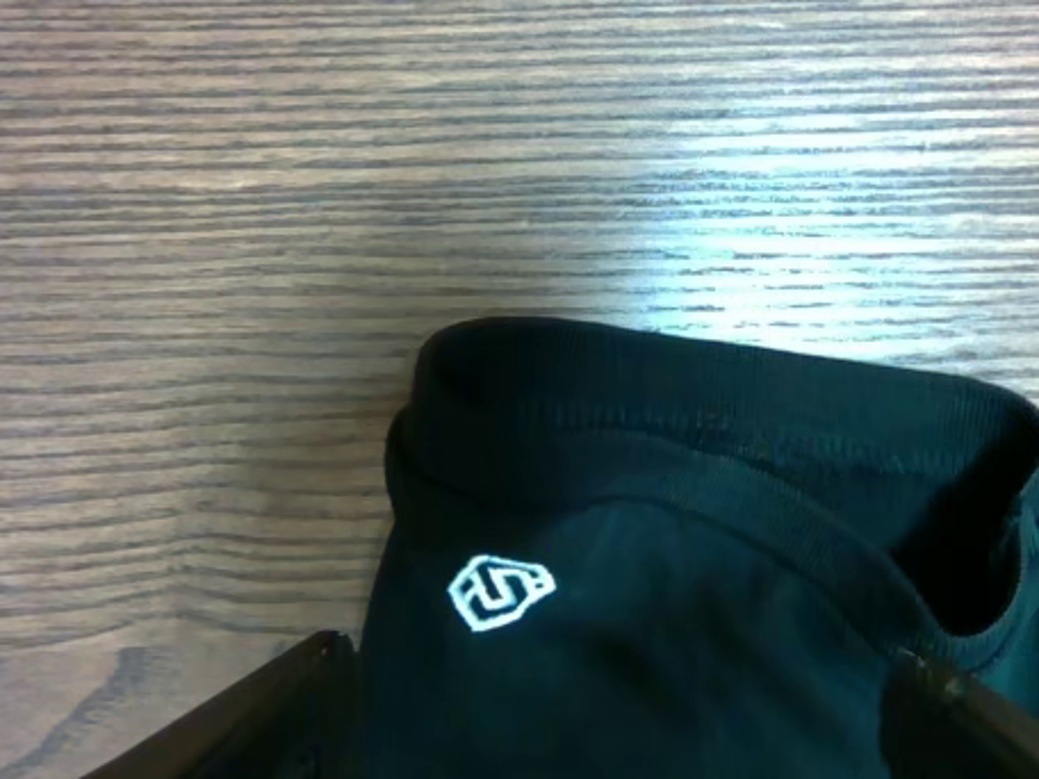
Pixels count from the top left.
After mirroring the image top-to-bottom, is the dark cloth located at (789, 513) on the right or left side? -> right
Which side border of the image, right or left, has more space between it and the dark cloth located at (789, 513)? -> left
